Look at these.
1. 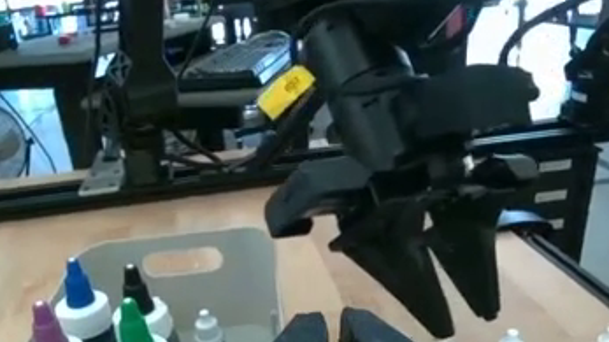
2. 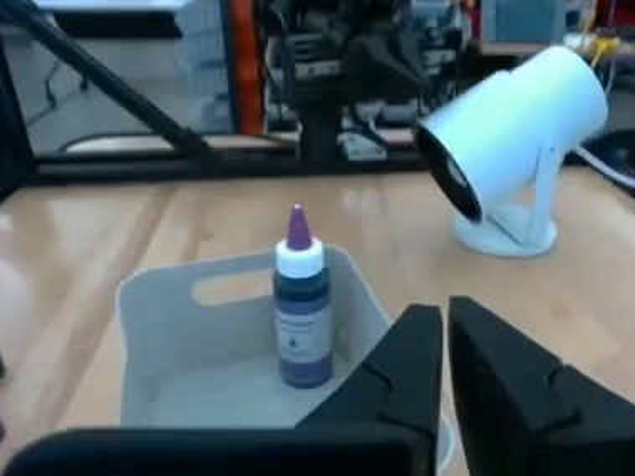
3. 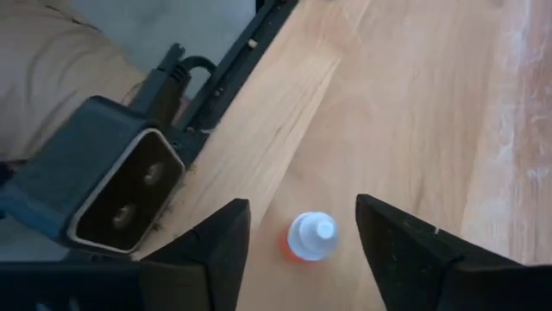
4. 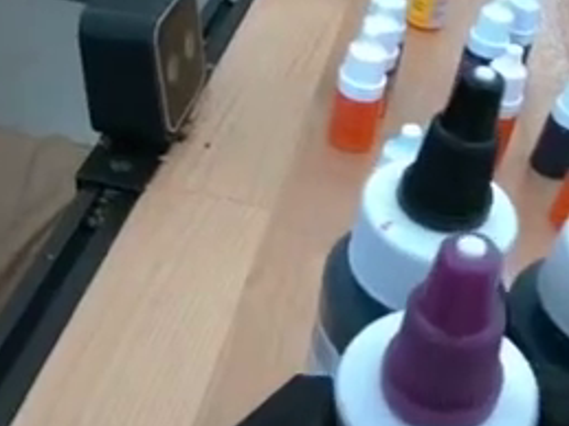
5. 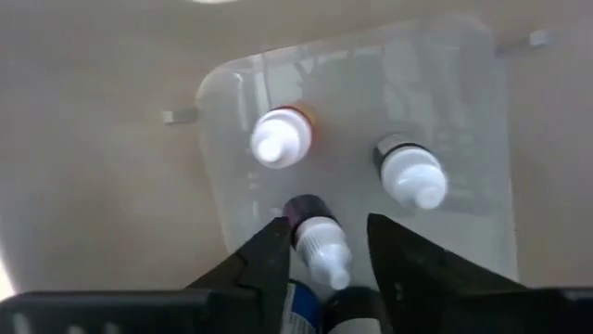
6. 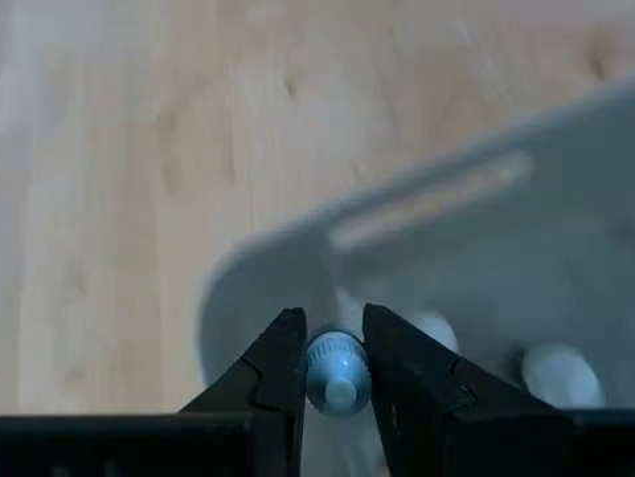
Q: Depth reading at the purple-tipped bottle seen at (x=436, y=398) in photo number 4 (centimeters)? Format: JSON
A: {"estimate_cm": 8.2}
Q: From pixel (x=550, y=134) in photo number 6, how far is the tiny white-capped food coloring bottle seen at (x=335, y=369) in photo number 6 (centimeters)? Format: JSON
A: {"estimate_cm": 14.8}
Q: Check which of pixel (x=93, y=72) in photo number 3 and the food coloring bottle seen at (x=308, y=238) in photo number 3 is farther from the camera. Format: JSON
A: {"estimate": "pixel (x=93, y=72) in photo number 3"}
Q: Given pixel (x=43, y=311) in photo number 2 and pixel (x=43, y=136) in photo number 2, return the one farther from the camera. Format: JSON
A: {"estimate": "pixel (x=43, y=136) in photo number 2"}
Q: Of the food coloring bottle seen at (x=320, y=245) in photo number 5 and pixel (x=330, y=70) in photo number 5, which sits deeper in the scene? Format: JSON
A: {"estimate": "pixel (x=330, y=70) in photo number 5"}
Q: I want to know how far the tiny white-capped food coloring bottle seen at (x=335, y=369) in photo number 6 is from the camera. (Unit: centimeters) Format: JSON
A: {"estimate_cm": 8.6}
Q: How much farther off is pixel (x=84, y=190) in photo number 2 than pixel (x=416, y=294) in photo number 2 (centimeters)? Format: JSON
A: {"estimate_cm": 22.1}
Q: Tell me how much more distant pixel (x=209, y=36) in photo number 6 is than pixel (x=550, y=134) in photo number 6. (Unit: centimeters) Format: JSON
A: {"estimate_cm": 7.1}
